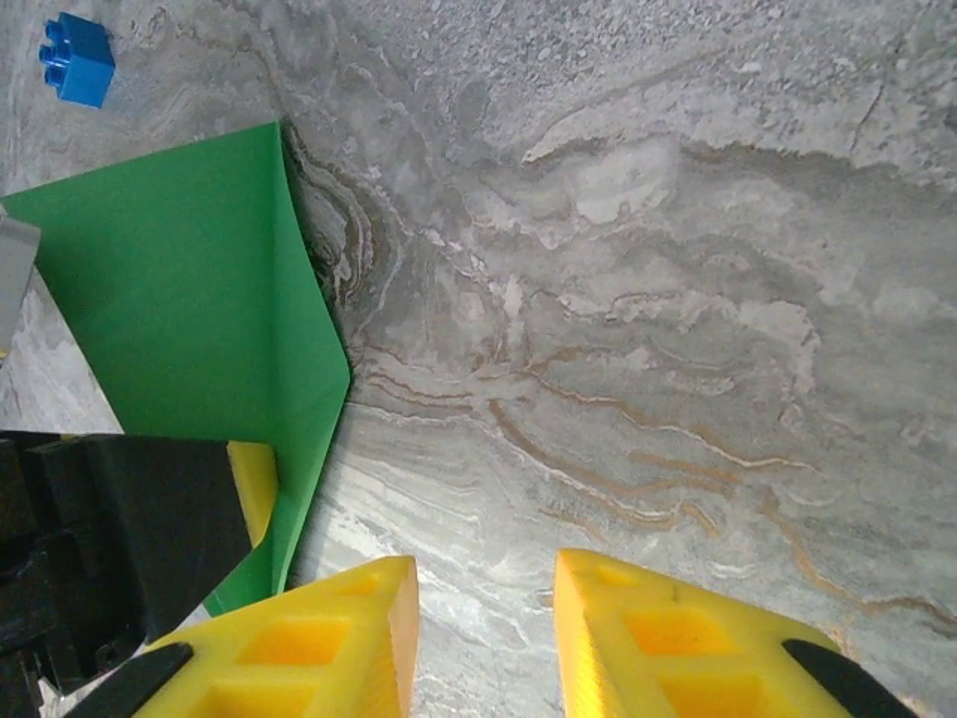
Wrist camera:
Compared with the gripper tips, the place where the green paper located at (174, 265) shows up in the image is higher.
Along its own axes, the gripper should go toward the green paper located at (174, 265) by 11cm to the left and 2cm up.
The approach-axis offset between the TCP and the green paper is 13cm.
